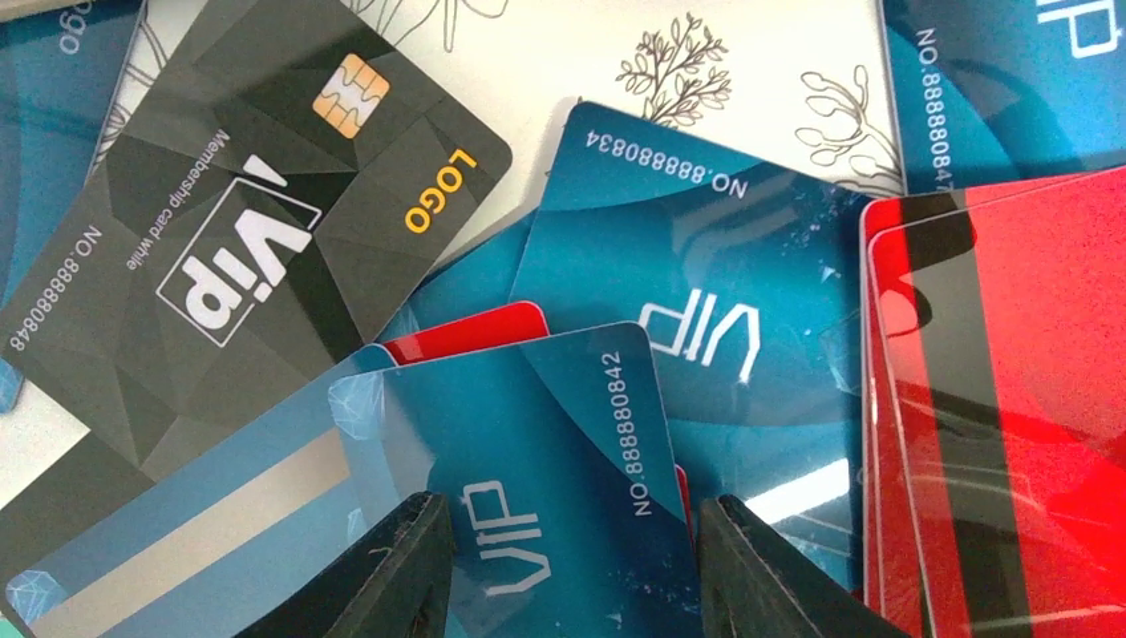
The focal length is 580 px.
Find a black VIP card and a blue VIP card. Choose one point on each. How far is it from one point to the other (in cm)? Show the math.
Black VIP card: pixel (295, 178), depth ~ 9.7 cm
Blue VIP card: pixel (1007, 65), depth ~ 9.3 cm
Offset across the image ~ 12.0 cm
Depth offset = 9.7 - 9.3 = 0.4 cm
Straight-line distance = sqrt(offset across the image**2 + depth offset**2) = sqrt(12.0**2 + 0.4**2) = 12.0 cm
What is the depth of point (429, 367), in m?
0.09
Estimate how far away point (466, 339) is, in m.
0.10
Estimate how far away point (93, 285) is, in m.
0.10
